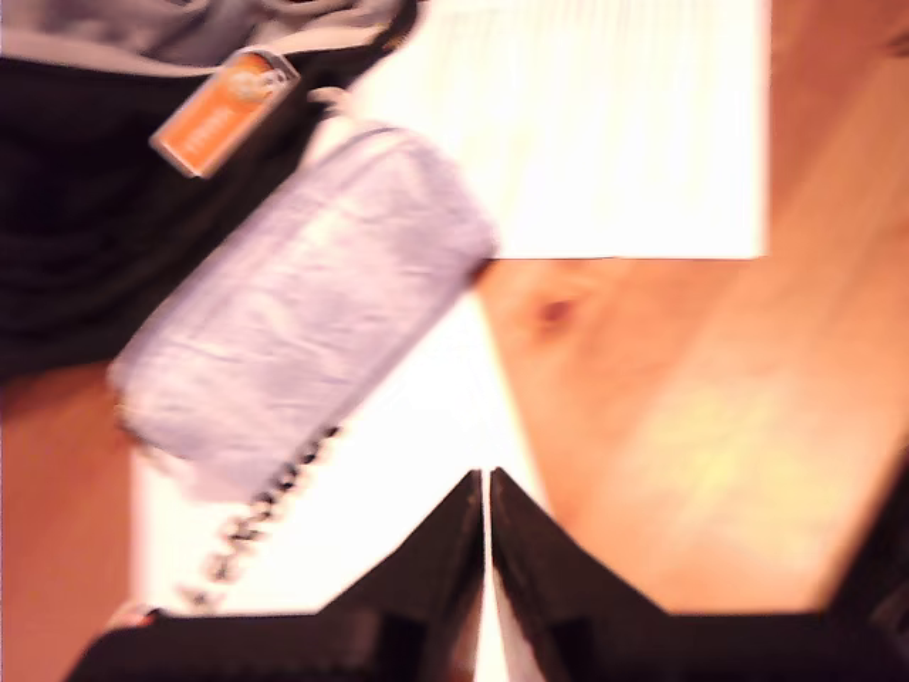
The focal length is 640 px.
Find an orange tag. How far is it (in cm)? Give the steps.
Position in the image: (250, 84)
Edge pixels: (173, 164), (275, 56)
Span in the image = √((275 − 173)² + (164 − 56)²) = 149 px
True span ≈ 10.1 cm
Distance = focal length × true span ÷ span in the image = 640 × 10.1 ÷ 149 = 43.4 cm
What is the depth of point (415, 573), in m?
0.089
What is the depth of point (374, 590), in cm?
8.5
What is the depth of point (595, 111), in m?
0.365
